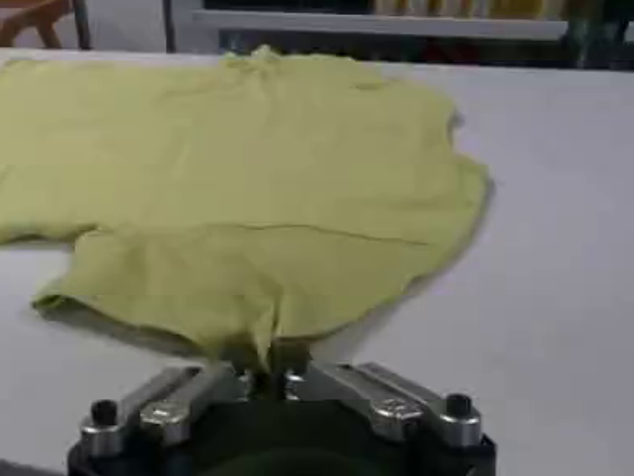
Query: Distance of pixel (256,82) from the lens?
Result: 57.3 centimeters
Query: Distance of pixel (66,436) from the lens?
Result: 19.3 centimeters
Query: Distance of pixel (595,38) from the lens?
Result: 118.1 centimeters
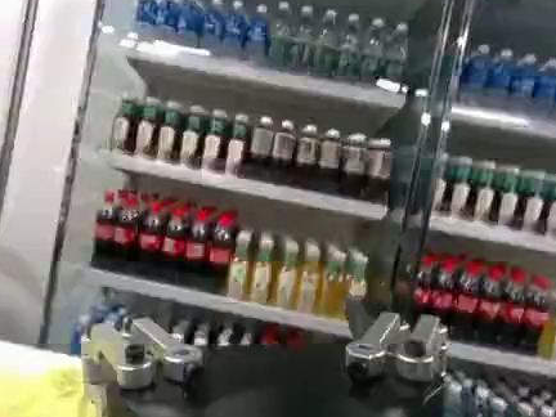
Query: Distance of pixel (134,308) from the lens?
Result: 141.5 centimeters
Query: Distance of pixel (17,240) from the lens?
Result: 182.0 centimeters
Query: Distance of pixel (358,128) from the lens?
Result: 157.8 centimeters
